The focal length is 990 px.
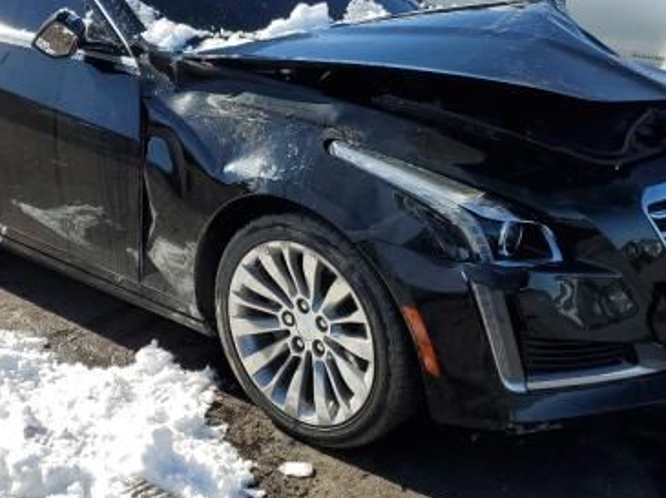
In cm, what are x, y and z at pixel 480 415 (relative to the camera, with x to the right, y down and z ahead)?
(41, 45, 278)

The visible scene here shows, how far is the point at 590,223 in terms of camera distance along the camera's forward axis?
2.73 meters

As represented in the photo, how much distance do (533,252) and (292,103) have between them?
90 cm

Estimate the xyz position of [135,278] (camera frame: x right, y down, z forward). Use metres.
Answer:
(-0.70, 0.10, 3.51)

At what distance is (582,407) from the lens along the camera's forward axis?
2.75m

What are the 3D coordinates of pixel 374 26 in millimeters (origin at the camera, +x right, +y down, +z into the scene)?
(150, -792, 3497)

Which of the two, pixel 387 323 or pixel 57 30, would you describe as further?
pixel 57 30

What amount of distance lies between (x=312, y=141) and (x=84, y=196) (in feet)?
3.41

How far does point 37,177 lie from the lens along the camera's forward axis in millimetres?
3718

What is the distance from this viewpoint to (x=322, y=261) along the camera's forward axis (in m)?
2.95

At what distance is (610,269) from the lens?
272 cm

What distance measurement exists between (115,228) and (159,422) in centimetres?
73

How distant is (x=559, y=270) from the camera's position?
2.71 metres

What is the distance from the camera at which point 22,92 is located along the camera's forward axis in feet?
12.1

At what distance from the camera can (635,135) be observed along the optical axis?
9.98 feet

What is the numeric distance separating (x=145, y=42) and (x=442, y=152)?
3.97ft

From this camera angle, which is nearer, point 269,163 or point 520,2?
point 269,163

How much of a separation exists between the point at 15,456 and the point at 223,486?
0.62 meters

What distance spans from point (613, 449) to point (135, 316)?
6.40 feet

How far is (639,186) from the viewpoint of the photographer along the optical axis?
2.85m
